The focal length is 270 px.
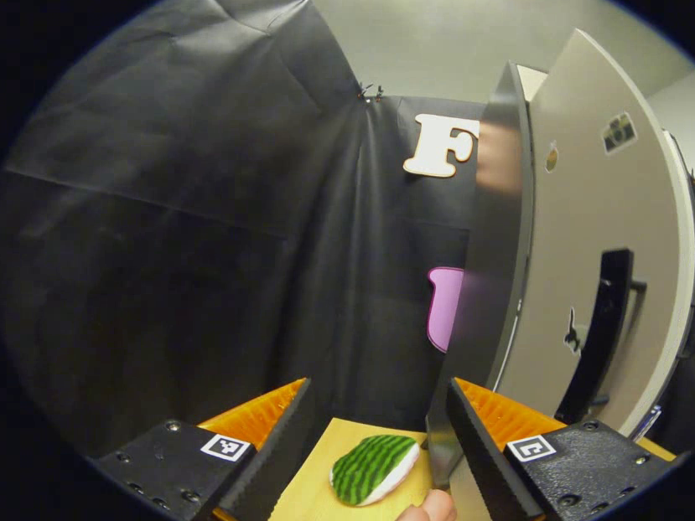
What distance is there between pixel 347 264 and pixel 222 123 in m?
0.692

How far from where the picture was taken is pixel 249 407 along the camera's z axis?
0.103m

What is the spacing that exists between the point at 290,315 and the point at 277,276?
0.678ft

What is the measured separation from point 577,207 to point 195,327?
1.916 feet

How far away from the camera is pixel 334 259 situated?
92.0 centimetres

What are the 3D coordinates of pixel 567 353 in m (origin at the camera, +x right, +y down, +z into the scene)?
(0.214, 0.107, 0.183)

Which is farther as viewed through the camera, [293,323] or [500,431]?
[293,323]

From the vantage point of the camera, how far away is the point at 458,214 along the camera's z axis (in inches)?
33.34

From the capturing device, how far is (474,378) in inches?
15.33

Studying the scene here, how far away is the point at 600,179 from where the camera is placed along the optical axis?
6.18 inches

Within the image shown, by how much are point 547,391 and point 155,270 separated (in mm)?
532

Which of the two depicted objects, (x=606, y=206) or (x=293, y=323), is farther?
(x=293, y=323)

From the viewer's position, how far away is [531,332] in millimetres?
277

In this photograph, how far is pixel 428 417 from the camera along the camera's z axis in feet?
2.044

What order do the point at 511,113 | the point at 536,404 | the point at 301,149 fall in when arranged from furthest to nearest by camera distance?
the point at 301,149 > the point at 511,113 > the point at 536,404

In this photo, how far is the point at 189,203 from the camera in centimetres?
36.2

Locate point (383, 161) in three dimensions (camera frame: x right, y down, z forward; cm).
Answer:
(13.1, -44.0, 97.0)

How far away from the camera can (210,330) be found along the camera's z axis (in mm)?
434

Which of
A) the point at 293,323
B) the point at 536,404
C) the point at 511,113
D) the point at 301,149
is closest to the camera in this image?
the point at 536,404

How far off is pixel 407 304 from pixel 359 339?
8.99 inches

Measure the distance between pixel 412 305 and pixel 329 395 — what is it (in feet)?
1.705

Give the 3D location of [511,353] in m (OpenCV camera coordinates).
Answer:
(0.237, 0.156, 0.317)

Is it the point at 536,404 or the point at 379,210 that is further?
the point at 379,210
